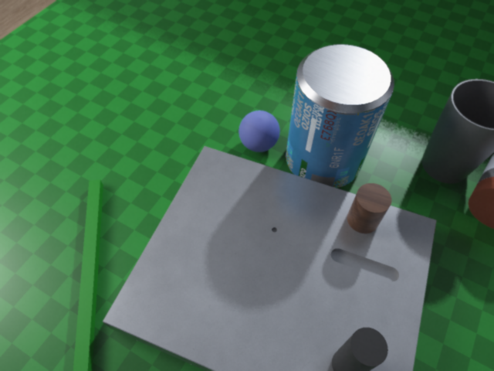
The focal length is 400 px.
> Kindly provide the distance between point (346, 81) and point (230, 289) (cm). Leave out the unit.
17.9
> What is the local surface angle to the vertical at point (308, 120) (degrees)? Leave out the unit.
0
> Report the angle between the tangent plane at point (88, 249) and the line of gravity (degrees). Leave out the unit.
90
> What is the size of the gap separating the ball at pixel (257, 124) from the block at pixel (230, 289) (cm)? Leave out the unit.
1.6
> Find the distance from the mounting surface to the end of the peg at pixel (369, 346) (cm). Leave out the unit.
6.0
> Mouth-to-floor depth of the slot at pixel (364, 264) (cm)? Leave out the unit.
0.5
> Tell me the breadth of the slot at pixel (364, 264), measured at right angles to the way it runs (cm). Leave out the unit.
1.2
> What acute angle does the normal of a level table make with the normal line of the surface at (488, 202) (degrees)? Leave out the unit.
90
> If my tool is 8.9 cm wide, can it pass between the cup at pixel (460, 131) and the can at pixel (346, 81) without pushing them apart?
No.
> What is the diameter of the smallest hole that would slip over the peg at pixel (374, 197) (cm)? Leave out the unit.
2.7
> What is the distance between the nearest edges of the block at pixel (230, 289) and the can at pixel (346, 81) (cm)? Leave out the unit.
0.5
